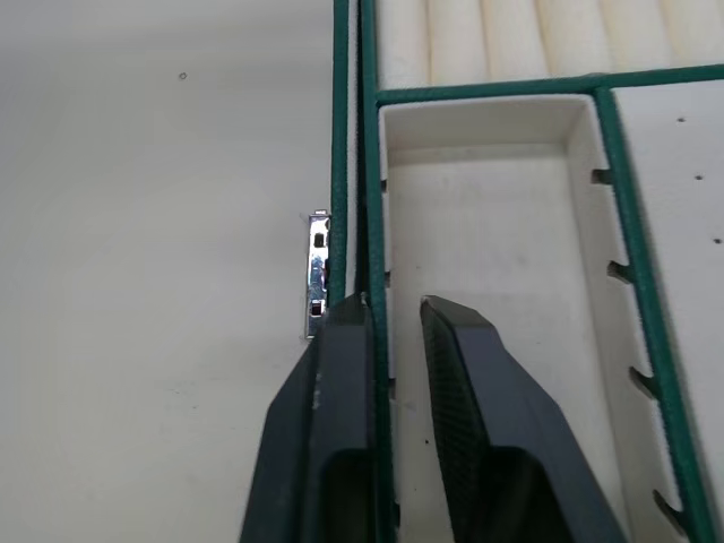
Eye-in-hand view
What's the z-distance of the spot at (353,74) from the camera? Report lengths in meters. About 0.112 m.
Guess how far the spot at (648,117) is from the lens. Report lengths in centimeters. That's 10.4 cm.
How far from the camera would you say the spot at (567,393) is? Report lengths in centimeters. The camera is 10.3 cm from the spot at (567,393).
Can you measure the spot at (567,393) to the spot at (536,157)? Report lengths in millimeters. It comes to 63 mm.
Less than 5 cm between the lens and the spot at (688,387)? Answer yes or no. no
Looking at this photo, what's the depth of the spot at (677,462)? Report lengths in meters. 0.079 m or so.
